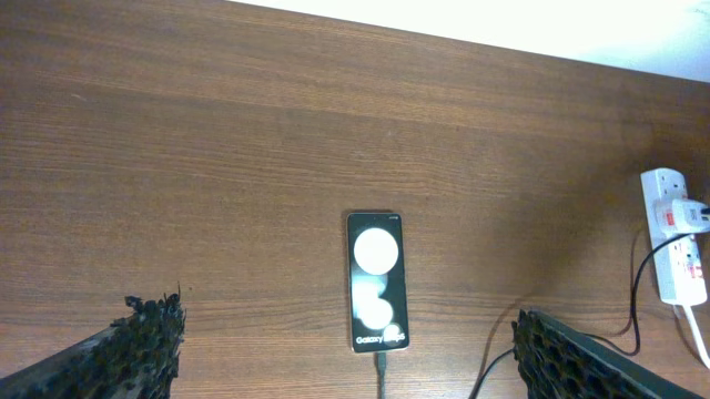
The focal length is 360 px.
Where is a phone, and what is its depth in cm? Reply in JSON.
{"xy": [375, 249], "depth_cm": 44.9}
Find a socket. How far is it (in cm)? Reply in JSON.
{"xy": [677, 259], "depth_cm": 53.0}
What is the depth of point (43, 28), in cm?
42.2
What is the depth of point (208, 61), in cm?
46.0
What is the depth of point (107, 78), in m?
0.426
